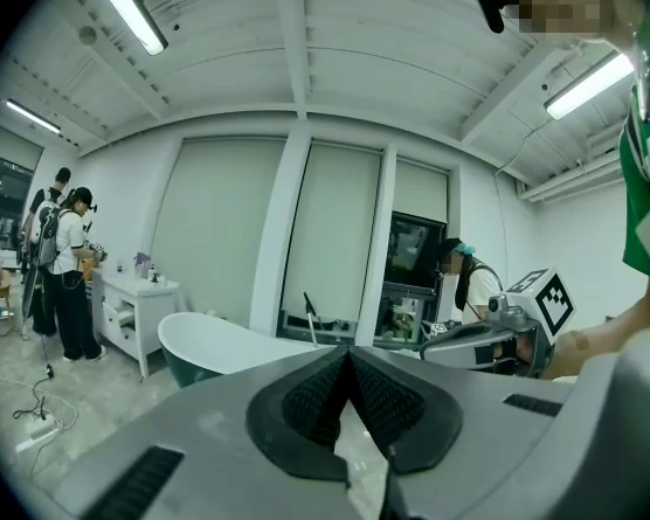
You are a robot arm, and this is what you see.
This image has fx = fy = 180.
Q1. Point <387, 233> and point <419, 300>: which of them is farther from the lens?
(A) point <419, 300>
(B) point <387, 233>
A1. A

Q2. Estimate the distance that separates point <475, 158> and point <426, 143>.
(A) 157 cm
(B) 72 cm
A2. B

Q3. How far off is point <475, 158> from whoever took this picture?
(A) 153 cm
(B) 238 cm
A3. A

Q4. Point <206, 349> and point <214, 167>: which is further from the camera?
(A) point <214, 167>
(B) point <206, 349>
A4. A

